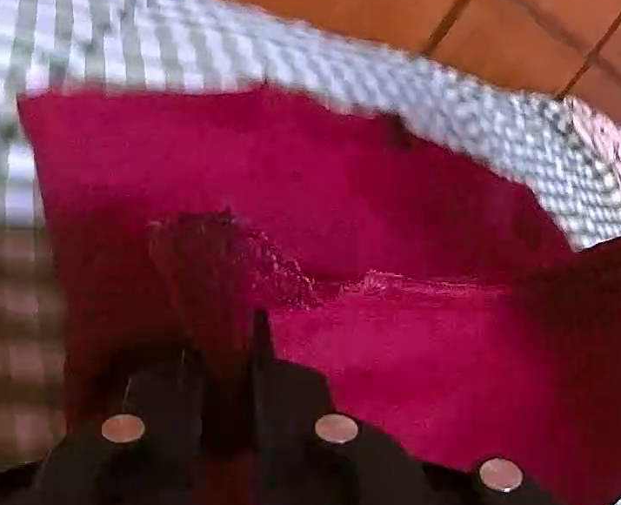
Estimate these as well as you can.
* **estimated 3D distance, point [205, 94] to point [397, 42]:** 458 mm
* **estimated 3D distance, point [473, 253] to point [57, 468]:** 337 mm
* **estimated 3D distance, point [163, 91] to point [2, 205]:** 133 mm
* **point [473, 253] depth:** 365 mm
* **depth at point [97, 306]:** 193 mm
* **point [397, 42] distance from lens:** 693 mm
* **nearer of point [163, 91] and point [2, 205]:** point [2, 205]
